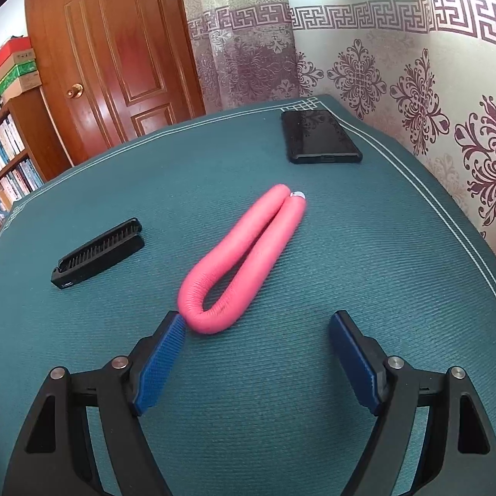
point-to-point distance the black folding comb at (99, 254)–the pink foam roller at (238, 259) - 116 millimetres.
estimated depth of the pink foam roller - 145 millimetres.
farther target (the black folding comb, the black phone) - The black phone.
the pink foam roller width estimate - 35 millimetres.
